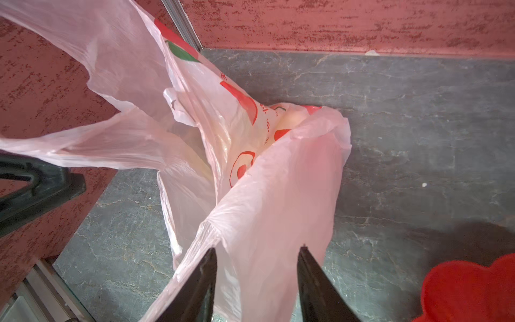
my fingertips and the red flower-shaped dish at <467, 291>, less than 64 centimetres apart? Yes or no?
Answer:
Yes.
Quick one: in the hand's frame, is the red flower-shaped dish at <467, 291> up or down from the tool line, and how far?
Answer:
14.1 centimetres down.
